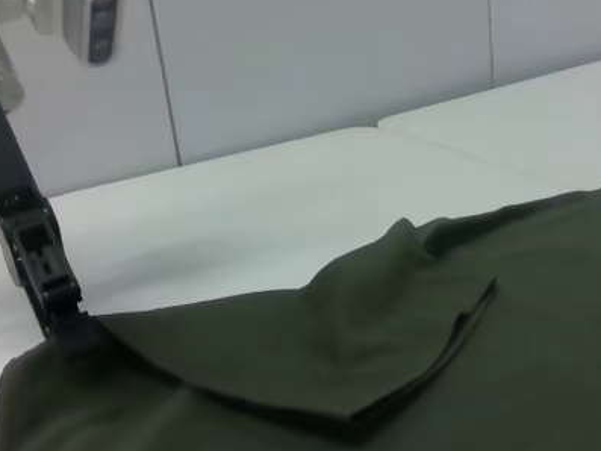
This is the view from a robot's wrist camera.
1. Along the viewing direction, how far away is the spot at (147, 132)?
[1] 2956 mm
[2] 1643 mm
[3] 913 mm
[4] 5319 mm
[3] 913 mm
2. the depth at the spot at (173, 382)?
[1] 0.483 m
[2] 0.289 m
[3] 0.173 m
[1] 0.483 m
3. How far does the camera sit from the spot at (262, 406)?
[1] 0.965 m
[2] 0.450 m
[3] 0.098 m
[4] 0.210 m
[2] 0.450 m
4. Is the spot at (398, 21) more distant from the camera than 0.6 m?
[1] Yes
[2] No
[1] Yes
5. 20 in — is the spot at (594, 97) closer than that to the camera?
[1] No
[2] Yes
[1] No
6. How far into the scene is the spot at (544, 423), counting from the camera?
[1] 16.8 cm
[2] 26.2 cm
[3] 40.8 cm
[3] 40.8 cm
